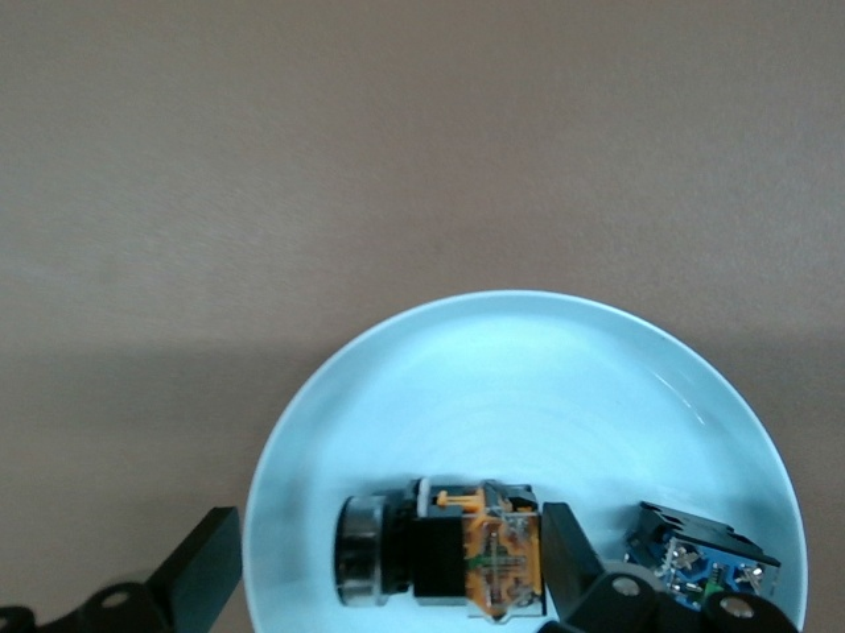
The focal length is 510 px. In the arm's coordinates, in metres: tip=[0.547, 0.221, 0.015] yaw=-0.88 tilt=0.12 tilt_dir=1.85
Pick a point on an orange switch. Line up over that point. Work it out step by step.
Orange switch: at (442, 547)
Spot straight below the gripper: (394, 515)
Error right in the picture ≈ 0.016 m
Error up in the picture ≈ -0.008 m
Picture right, in the arm's axes = (cos(yaw), sin(yaw)) = (cos(-0.88), sin(-0.88)) = (0.637, -0.771)
Picture up, in the arm's axes = (-sin(yaw), cos(yaw)) = (0.771, 0.637)
Move = error right × picture right + error up × picture up = 0.016 × (0.637, -0.771) + (-0.008) × (0.771, 0.637) = (0.004, -0.017) m
New position = tip + move = (0.547, 0.221) + (0.004, -0.017) = (0.551, 0.204) m
Length of the move = √(0.004² + (-0.017)²) = 0.017 m
Lined up to begin with (within 0.02 m)? 0.017 < 0.02, so yes
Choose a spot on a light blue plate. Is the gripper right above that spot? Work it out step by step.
Light blue plate: at (530, 371)
Spot straight below the gripper: (394, 515)
Error right in the picture ≈ 0.046 m
Error up in the picture ≈ 0.044 m
Picture right, in the arm's axes = (cos(yaw), sin(yaw)) = (cos(-0.88), sin(-0.88)) = (0.637, -0.771)
Picture up, in the arm's axes = (-sin(yaw), cos(yaw)) = (0.771, 0.637)
Move = error right × picture right + error up × picture up = 0.046 × (0.637, -0.771) + 0.044 × (0.771, 0.637) = (0.063, -0.007) m
New position = tip + move = (0.547, 0.221) + (0.063, -0.007) = (0.610, 0.214) m
Length of the move = √(0.063² + (-0.007)²) = 0.063 m
Lined up (within 0.02 m)? 0.063 ≥ 0.02, so no
